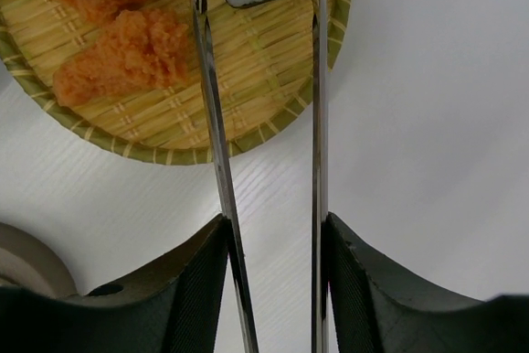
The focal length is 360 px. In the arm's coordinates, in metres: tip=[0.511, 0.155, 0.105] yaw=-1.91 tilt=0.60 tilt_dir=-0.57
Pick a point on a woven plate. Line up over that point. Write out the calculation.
Woven plate: pixel (262, 41)
Spot straight below the gripper: (256, 165)
Error right in the picture: about 0.003 m
Error up in the picture: about 0.074 m
Picture right, in the arm's axes = (cos(yaw), sin(yaw)) = (cos(-1.91), sin(-1.91)) = (-0.333, -0.943)
Picture up, in the arm's axes = (-sin(yaw), cos(yaw)) = (0.943, -0.333)
Move = error right * picture right + error up * picture up = 0.003 * (-0.333, -0.943) + 0.074 * (0.943, -0.333) = (0.069, -0.027) m
Goal = tip + move = (0.511, 0.155) + (0.069, -0.027) = (0.580, 0.128) m
Distance to move = sqrt(0.069^2 + (-0.027)^2) = 0.074 m
Lined up already (within 0.02 m)? 0.074 >= 0.02, so no
